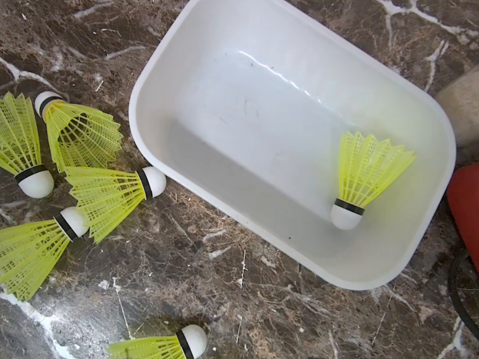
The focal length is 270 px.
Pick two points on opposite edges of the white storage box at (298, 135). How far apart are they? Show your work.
Actual size ≈ 24.6 cm
Opposite edges: (159, 44), (429, 221)
Apparent size = sqrt((429 - 159)^2 + (221 - 44)^2) = 323 px
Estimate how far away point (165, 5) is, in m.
0.286
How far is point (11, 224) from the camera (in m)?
0.263
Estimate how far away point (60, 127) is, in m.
0.218
